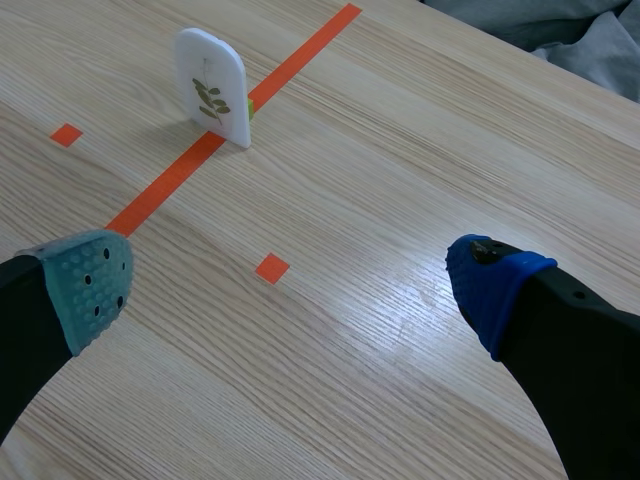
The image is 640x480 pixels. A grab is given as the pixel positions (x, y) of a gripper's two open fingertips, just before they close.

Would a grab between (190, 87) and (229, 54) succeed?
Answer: Yes

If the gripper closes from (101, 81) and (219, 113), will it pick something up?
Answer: No

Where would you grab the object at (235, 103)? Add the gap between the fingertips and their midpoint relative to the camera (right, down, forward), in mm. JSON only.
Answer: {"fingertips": [[168, 74], [257, 69]], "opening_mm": 67, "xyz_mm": [-86, -128, 300]}

